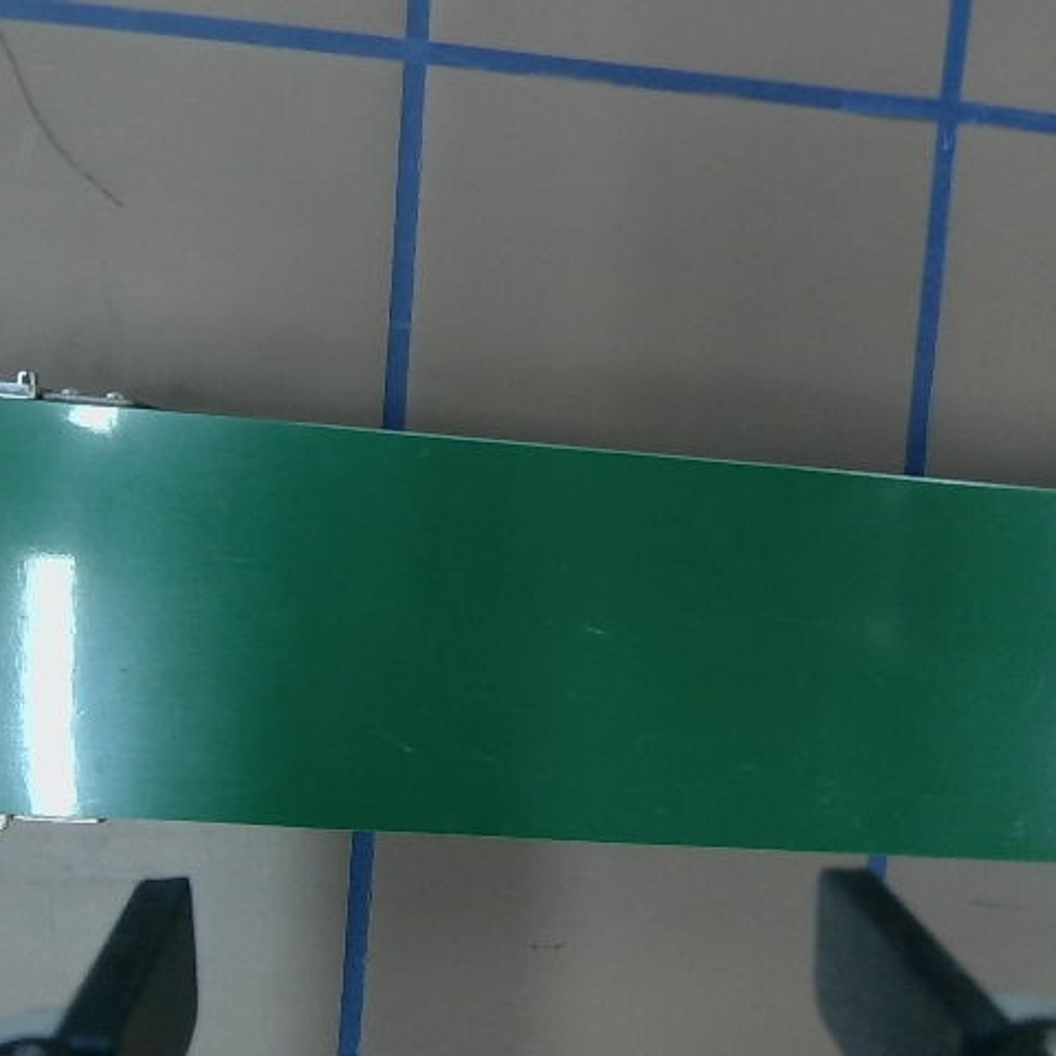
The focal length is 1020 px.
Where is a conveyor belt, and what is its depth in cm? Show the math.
Location: (456, 630)
Edges: (447, 831), (477, 441)
Size in the image = sqrt((477 - 447)^2 + (831 - 441)^2) = 391 px
Real size: about 14.6 cm
Depth = focal length * real size / size in the image = 1020 * 14.6 / 391 = 38.1 cm
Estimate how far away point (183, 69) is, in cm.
42.7
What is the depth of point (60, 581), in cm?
36.5
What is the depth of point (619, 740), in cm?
38.8
